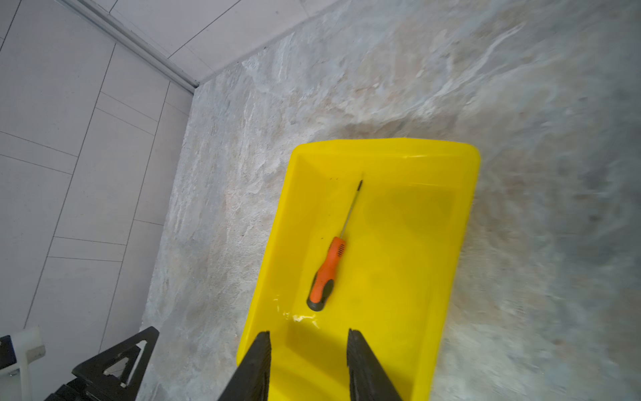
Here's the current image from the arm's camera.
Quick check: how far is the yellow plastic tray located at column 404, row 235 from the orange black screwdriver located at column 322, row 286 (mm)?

105 mm

